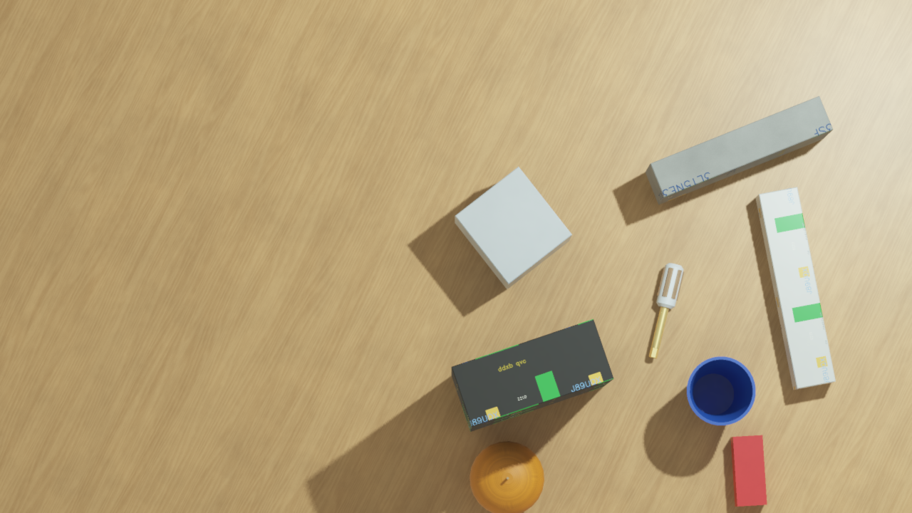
<question>depth of the block near x=749, y=470
(in meters) Roughly is fine.</question>
<answer>3.3 m</answer>
<question>Tell me how far into the scene the surface at x=553, y=400 sits, measured from the camera. (in meters) Roughly is fine.</question>
<answer>3.2 m</answer>
<question>In three-dimensional space, how far apart are the box near x=531, y=375 and the cup near x=721, y=390, in meters? Roughly is fine.</question>
<answer>0.3 m</answer>
